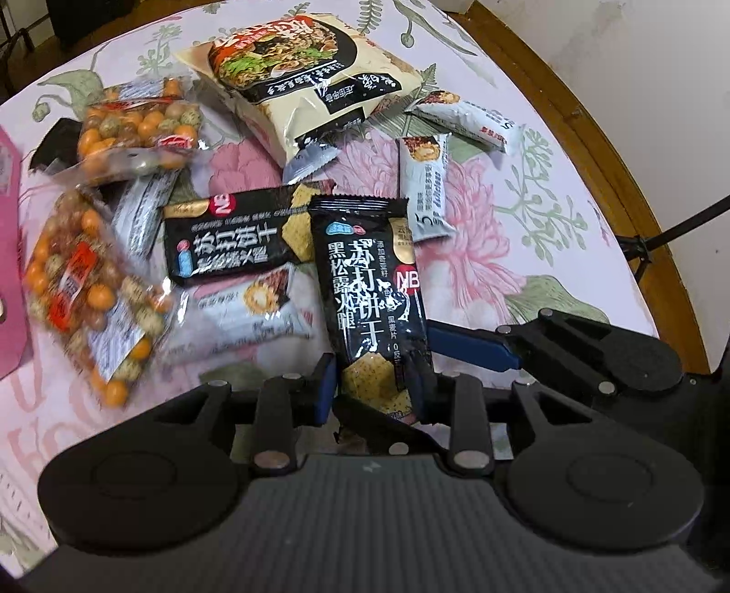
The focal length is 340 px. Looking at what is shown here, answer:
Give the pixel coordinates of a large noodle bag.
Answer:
(301, 78)

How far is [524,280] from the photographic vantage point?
0.259 m

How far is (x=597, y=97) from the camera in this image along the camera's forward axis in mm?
1031

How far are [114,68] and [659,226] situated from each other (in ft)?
5.473

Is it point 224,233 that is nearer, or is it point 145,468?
point 145,468

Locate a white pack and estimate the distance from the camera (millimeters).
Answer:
(247, 319), 176 millimeters

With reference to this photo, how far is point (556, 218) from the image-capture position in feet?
0.973

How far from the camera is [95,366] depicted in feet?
0.468

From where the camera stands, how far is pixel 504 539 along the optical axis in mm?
39

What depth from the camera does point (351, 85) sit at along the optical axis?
0.715 ft

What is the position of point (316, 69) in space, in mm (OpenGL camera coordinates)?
(-36, 147, -202)

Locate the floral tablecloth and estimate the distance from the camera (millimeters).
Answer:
(548, 256), 276 millimeters

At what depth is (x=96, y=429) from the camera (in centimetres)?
14.7

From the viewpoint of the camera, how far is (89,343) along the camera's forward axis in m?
0.146

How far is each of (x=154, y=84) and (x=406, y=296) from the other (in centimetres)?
27.3

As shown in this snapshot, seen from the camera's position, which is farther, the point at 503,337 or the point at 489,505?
the point at 503,337

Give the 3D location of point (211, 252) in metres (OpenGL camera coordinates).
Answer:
(-0.095, 0.018, -0.190)

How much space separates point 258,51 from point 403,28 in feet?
0.753

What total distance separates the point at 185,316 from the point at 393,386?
0.115 m

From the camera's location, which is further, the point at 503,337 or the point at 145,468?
the point at 503,337

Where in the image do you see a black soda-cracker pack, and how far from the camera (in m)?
(372, 292), 0.173 m
